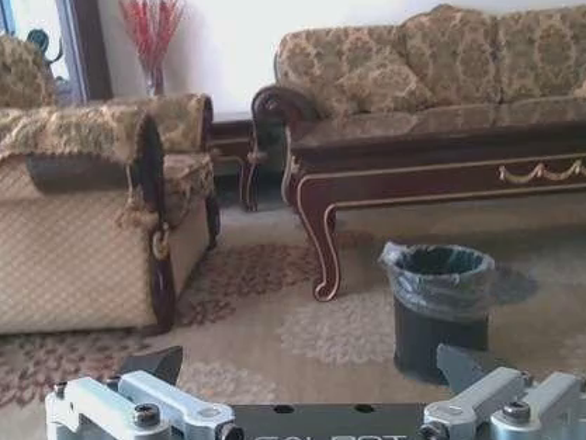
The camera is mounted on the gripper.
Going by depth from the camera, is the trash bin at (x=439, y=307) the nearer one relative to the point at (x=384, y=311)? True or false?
true

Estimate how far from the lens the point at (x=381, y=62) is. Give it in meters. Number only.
3.184

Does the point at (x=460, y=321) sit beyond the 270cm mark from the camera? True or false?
false

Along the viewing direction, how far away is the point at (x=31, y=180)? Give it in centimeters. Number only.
136.4

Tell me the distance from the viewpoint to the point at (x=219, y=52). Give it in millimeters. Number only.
3610

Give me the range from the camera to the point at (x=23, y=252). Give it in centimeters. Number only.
152.7

